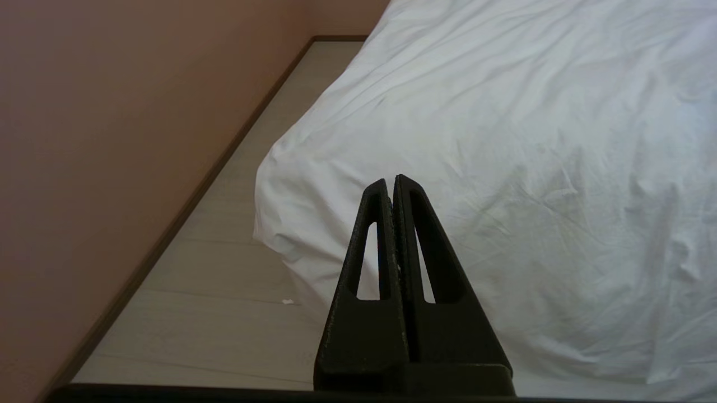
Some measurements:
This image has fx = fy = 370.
The spot at 259,102 or the spot at 642,24: which one is nearer the camera? -> the spot at 642,24
Tell me the distance between the camera and the spot at 55,69. Measure in meters. -> 0.826 m
The spot at 445,21 is how far from the camera in meters? -> 0.756 m
quick q: the spot at 225,54 farther from cam than the spot at 423,123? Reply YES or NO. -> YES
If I'm looking through this camera, how far away is the spot at 167,113 in meters? -> 1.200 m
What's the length of the vector from the spot at 259,102 to the spot at 55,69 in meters? -> 1.100 m
What distance is there between the spot at 642,24 and the spot at 167,113 in meters? -> 1.287 m
